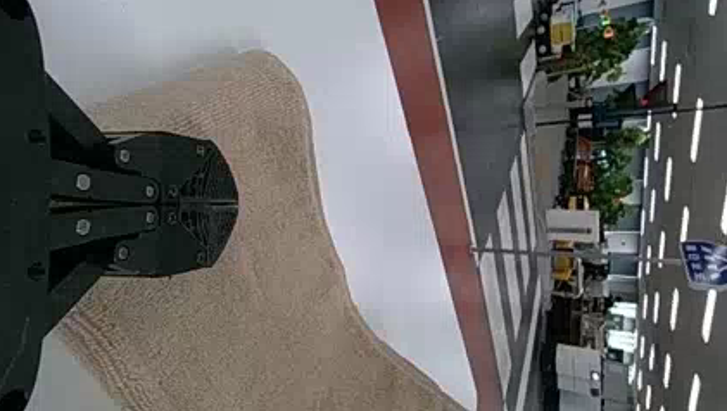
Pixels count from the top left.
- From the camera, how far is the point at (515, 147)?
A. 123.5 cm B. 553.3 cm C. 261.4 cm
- B
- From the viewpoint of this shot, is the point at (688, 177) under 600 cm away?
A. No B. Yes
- A
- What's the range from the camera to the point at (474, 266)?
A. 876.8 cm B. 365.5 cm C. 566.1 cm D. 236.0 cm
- B
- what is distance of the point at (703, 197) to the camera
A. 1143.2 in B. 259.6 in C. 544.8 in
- B
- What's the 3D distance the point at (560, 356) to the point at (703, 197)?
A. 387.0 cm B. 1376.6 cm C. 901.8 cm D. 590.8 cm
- A
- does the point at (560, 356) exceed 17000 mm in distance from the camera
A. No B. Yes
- A
